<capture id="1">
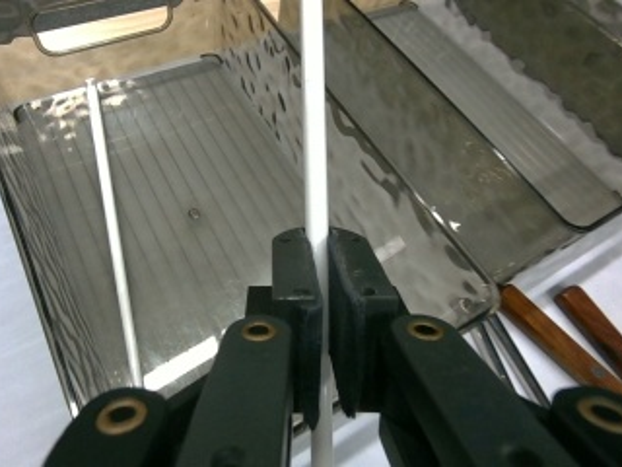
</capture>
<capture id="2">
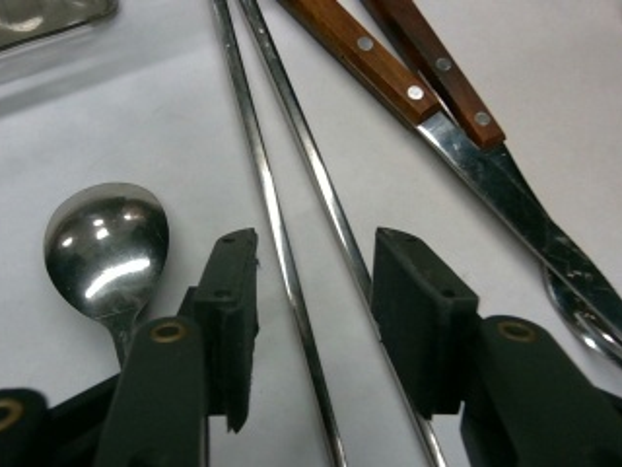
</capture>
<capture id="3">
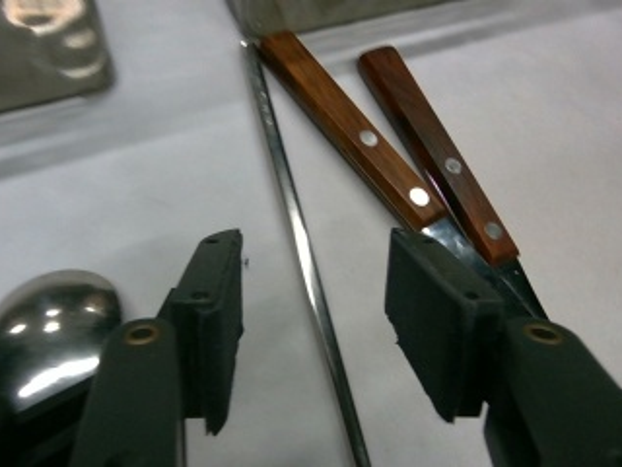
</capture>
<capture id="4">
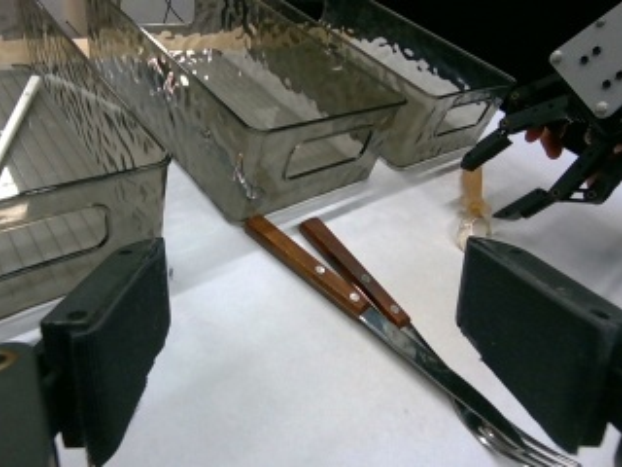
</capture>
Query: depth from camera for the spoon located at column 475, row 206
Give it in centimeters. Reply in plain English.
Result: I'd say 37.2 cm.
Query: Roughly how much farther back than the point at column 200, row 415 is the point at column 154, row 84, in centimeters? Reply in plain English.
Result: My estimate is 11.3 cm.
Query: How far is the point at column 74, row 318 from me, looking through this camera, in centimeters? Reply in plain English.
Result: Roughly 6.4 cm.
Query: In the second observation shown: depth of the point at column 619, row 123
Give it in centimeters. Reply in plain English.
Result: The point at column 619, row 123 sits about 18.8 cm away.
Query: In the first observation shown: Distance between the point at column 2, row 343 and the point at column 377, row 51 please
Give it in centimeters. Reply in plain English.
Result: Around 25.4 cm, point to point.
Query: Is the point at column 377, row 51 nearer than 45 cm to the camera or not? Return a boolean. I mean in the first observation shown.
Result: True
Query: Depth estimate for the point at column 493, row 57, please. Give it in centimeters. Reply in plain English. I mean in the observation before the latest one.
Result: It's about 19.8 cm away.
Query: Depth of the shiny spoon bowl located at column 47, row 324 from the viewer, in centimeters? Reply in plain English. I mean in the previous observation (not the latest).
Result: Looks like 10.8 cm.
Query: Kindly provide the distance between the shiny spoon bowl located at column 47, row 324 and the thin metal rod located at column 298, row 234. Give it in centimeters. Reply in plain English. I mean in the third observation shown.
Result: Roughly 7.9 cm in a straight line.
